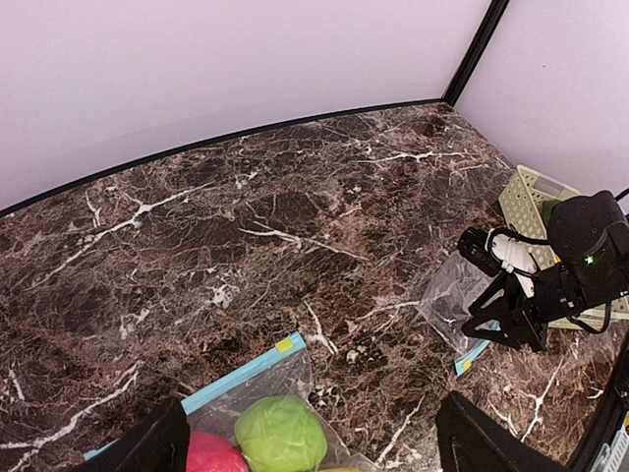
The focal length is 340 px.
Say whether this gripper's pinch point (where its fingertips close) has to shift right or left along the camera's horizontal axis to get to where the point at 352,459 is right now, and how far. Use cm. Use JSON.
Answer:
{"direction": "right", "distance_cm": 4.4}

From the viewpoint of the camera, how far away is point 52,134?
35.3 centimetres

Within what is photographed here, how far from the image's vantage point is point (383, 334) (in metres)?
0.378

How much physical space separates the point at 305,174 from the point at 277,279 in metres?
0.184

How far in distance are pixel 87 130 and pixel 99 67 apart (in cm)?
9.7

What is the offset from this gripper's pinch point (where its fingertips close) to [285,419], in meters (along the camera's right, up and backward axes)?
(-0.019, -0.090, -0.149)

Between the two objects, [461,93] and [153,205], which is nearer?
[153,205]

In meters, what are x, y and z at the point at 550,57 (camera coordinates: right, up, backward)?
(0.562, 0.413, -0.554)

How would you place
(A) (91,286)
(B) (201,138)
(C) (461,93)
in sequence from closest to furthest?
(A) (91,286)
(B) (201,138)
(C) (461,93)

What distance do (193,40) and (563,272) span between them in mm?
516

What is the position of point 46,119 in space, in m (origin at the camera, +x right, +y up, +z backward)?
(-0.341, 0.155, -0.333)

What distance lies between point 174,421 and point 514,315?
1.023ft

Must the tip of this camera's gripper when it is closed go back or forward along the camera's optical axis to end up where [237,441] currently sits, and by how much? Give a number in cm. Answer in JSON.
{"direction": "forward", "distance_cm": 14.3}

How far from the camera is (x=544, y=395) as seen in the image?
0.360 m

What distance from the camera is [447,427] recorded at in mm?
83

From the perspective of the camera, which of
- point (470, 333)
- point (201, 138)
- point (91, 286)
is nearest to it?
point (91, 286)

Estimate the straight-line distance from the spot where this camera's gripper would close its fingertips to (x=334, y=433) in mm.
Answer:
256

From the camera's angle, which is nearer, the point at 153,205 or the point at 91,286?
the point at 91,286

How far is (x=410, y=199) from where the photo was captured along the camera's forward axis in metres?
0.521

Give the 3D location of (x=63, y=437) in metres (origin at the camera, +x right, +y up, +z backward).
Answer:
(-0.242, -0.199, -0.234)

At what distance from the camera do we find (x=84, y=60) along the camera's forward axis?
1.021 feet

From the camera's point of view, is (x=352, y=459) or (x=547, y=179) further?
(x=547, y=179)

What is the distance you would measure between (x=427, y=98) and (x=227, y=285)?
28.13 inches

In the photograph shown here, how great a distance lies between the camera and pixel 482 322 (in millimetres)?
332

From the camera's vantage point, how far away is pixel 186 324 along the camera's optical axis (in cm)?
33.8

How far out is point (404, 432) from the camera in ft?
1.026

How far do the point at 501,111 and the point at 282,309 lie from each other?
2.477 ft
